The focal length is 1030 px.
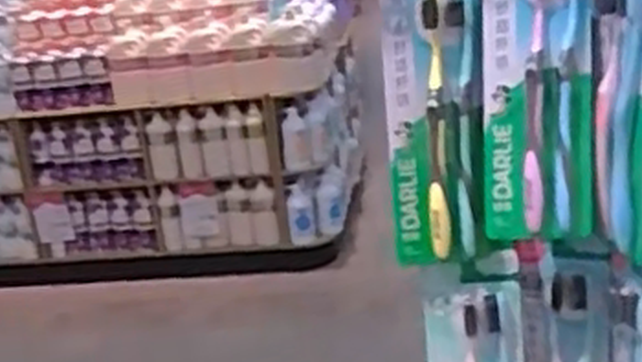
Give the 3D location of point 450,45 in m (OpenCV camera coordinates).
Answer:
(0.088, -0.092, 0.710)

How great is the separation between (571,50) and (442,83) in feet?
0.28

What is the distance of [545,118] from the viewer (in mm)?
699

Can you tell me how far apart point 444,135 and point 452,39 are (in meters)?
0.07

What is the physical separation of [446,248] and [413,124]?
93mm

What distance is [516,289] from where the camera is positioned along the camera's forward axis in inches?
29.75

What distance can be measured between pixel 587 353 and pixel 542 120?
0.647ft

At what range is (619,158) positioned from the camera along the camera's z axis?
0.70 metres

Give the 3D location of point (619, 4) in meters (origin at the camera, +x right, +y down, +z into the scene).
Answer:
(0.188, -0.111, 0.664)

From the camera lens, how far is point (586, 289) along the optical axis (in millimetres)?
771

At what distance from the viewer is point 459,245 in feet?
2.44

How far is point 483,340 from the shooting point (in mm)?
757

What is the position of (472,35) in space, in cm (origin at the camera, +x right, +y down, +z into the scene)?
(10.3, -9.9, 71.1)

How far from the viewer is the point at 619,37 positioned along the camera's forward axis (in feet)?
2.22

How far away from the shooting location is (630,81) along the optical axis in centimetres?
67.5

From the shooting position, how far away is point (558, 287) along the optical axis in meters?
0.78

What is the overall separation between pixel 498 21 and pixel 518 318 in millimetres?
217
